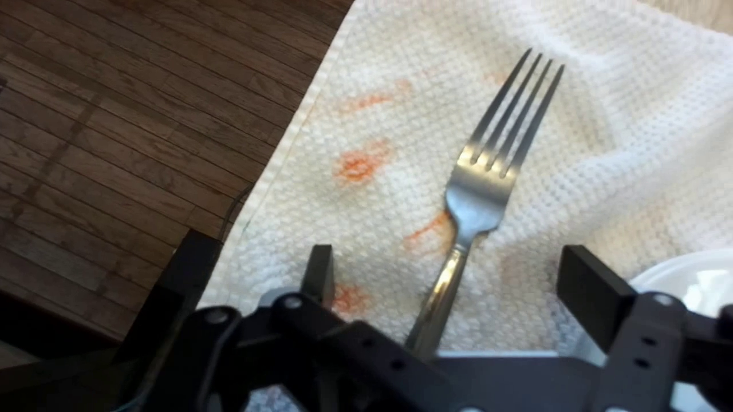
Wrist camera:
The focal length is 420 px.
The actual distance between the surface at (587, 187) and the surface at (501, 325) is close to 7.0cm.
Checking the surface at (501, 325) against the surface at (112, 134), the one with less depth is the surface at (501, 325).
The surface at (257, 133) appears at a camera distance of 116.1cm.
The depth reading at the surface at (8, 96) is 109.1cm.
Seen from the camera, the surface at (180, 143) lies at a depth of 112.6cm.
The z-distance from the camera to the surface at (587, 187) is 18.0cm.
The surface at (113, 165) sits 109.3cm from the camera.
